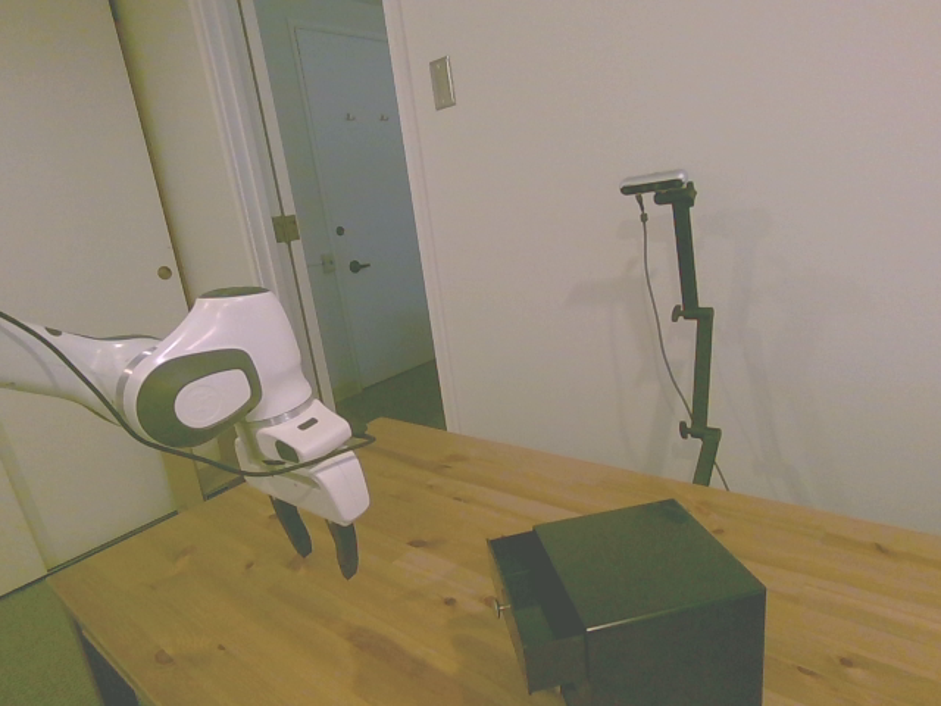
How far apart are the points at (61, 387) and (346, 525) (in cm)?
31.0
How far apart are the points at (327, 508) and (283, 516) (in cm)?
12.9
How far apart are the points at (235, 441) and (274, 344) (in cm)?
18.0
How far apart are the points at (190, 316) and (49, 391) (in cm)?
14.2
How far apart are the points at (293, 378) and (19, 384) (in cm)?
23.3
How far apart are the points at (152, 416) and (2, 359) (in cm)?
13.6
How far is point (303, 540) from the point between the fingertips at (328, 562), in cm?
4.5
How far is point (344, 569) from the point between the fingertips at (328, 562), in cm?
5.3
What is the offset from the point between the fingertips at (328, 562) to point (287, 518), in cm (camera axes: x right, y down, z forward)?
-4.9, -5.4, -0.2
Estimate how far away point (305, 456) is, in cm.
57.0
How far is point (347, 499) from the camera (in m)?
0.595
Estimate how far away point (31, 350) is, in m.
0.515
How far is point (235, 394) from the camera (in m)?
0.538
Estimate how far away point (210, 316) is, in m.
0.548
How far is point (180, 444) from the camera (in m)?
0.521
